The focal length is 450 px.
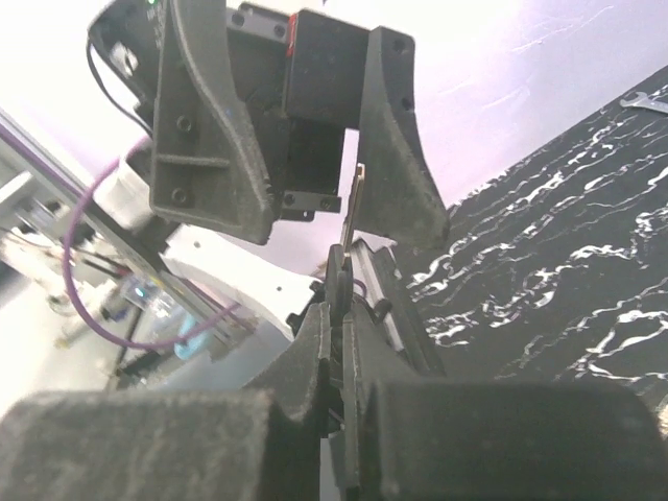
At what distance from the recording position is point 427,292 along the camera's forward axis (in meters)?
0.621

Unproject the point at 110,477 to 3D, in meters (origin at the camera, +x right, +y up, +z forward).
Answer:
(-0.015, -0.015, 0.030)

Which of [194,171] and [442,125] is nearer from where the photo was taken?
[194,171]

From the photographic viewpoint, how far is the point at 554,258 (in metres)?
0.530

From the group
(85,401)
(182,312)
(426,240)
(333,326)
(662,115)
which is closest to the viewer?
(85,401)

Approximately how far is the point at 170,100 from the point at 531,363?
413 millimetres

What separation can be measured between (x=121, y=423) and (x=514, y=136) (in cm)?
80.6

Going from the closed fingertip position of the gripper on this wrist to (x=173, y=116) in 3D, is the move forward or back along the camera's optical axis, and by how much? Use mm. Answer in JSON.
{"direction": "forward", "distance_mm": 36}

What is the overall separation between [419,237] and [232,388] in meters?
0.631

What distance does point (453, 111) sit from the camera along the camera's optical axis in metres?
0.724

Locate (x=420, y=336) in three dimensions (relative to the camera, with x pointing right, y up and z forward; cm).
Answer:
(10.9, -10.9, 57.0)

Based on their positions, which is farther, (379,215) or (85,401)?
(379,215)

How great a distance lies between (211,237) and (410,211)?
0.396 meters

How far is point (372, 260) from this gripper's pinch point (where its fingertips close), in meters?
0.617

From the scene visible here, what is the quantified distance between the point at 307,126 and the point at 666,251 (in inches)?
16.54

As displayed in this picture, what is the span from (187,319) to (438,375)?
0.507m

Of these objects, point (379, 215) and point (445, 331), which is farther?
point (445, 331)

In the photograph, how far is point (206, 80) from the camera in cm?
16.2

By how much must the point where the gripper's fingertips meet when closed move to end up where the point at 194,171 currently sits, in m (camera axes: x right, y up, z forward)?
(-0.060, 0.053, 0.041)

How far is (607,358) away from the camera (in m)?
0.405

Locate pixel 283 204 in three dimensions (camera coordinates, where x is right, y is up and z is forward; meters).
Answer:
(-0.025, 0.023, 0.226)

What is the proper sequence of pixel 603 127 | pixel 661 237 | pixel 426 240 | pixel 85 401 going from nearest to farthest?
pixel 85 401 < pixel 426 240 < pixel 661 237 < pixel 603 127

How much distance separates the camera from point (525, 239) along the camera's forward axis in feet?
1.903

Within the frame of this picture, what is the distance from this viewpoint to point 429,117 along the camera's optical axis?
2.378ft

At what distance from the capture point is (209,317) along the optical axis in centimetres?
80.2

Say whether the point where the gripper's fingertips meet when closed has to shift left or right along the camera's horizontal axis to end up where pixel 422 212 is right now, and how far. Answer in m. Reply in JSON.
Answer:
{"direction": "right", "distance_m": 0.033}

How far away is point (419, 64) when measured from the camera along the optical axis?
68.5cm
